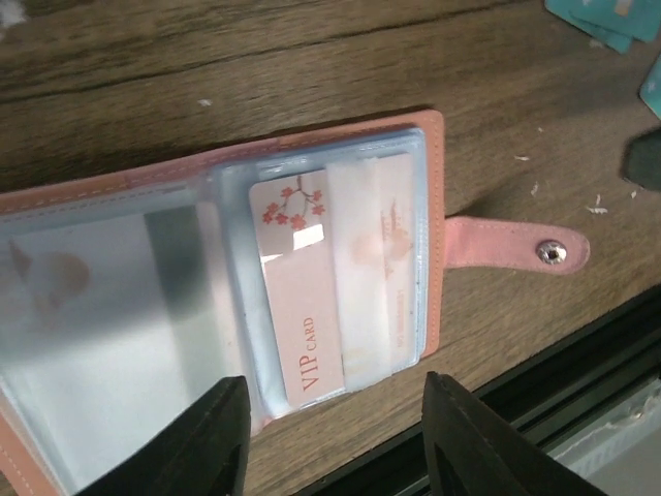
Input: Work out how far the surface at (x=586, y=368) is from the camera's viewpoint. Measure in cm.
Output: I'd estimate 26.4cm.
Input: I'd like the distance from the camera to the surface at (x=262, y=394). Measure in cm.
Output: The depth is 14.1cm.
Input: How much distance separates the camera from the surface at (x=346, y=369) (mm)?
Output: Its depth is about 153mm.
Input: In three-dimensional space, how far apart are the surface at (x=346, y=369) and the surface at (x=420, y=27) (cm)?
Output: Roughly 12.0cm.
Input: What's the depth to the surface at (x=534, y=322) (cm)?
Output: Approximately 21.6cm.
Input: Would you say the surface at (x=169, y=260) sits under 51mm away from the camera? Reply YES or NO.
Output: NO.
